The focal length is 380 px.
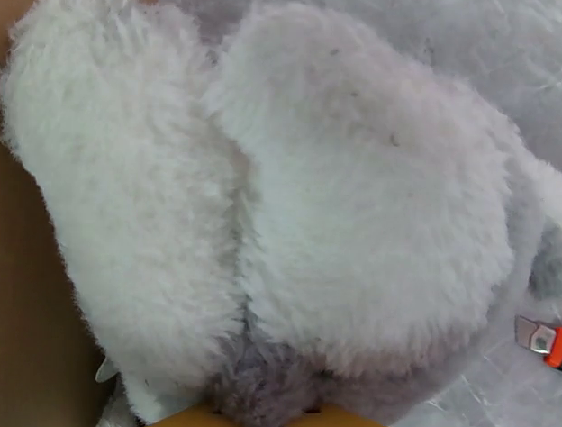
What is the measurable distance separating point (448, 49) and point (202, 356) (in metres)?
0.315

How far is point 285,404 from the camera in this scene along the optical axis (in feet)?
0.227

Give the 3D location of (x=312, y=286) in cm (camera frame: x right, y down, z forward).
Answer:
(0.6, 1.3, 6.8)

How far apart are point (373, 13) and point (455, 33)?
7.8cm

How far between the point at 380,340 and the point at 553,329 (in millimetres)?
246

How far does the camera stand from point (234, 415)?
70 millimetres

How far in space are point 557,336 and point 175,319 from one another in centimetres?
27.3

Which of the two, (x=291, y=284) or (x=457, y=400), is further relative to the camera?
(x=457, y=400)

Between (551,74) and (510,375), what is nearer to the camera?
(510,375)

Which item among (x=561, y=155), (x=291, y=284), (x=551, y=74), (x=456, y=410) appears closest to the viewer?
(x=291, y=284)

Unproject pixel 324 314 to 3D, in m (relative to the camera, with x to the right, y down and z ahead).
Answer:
(0.008, 0.019, 0.069)

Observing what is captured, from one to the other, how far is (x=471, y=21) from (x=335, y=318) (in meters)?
0.348

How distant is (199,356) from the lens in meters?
0.069

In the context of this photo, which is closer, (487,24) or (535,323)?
(535,323)

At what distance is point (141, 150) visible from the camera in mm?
61

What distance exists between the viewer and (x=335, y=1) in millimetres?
295

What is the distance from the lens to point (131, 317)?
6.9 cm

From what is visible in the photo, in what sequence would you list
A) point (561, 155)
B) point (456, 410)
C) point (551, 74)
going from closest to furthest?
point (456, 410), point (561, 155), point (551, 74)

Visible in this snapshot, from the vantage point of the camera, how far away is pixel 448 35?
285mm

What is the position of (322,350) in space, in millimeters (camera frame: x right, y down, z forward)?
(8, 27, 70)

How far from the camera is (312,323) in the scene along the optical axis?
69 millimetres

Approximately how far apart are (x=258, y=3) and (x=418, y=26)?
143 mm

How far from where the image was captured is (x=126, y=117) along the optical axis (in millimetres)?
59
